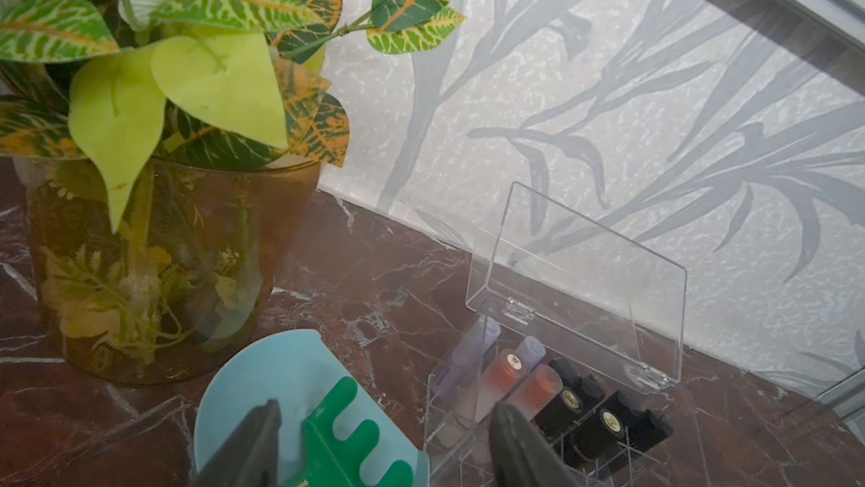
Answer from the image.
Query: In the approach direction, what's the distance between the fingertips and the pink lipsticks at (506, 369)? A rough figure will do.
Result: 120 mm
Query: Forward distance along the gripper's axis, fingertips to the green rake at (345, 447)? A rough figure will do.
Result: 93 mm
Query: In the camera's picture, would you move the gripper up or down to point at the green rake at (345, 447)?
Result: down
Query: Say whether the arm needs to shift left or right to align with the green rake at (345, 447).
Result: left
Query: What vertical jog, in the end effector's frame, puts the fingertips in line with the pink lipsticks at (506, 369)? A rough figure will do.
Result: 118 mm down
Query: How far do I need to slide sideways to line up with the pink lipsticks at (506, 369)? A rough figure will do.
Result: 81 mm right
